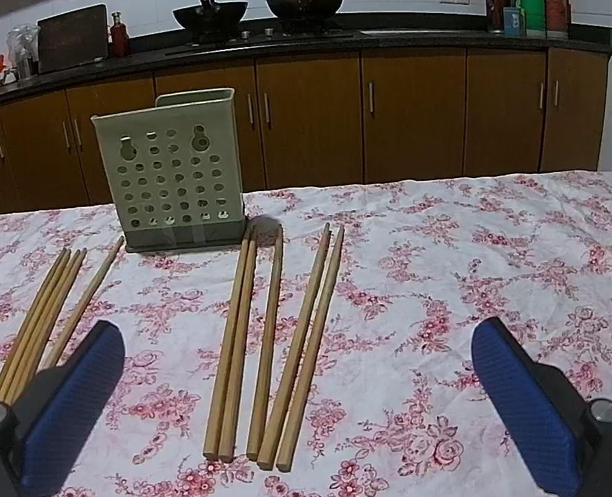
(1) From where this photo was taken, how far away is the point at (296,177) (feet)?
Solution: 5.3
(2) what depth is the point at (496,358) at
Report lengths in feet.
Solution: 0.3
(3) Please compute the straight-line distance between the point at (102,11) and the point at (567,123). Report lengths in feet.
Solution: 7.6
